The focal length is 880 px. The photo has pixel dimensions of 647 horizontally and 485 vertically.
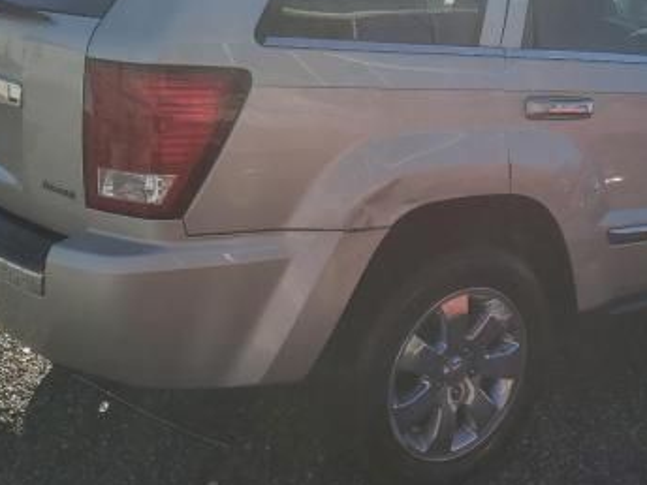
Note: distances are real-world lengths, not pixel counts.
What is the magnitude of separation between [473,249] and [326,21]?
0.79 m

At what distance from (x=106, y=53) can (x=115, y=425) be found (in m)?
1.50

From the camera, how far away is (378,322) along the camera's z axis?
95.5 inches

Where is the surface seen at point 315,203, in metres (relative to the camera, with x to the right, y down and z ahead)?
(-0.02, -0.10, 2.21)

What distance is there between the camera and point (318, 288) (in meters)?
2.27

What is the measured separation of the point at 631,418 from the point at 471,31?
5.38 feet

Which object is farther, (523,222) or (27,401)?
(27,401)

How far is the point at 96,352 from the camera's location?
221 centimetres

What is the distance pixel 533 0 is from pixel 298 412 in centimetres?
164

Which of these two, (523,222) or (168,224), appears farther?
(523,222)

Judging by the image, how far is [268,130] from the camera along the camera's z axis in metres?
2.11

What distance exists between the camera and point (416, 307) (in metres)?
2.48

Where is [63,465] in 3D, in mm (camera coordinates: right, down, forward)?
(-796, 685, 2892)

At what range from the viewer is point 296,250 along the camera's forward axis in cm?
221

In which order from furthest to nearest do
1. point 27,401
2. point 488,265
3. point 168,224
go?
point 27,401, point 488,265, point 168,224

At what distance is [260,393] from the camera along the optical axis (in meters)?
3.13

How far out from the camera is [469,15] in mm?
2488

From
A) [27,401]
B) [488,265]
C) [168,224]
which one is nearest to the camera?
[168,224]

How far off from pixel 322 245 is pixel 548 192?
776 millimetres

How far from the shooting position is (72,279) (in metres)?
2.15

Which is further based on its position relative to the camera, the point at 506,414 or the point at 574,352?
the point at 574,352

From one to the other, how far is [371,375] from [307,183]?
0.60 metres

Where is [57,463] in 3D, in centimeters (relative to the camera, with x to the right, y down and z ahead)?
(-82, 68, 290)
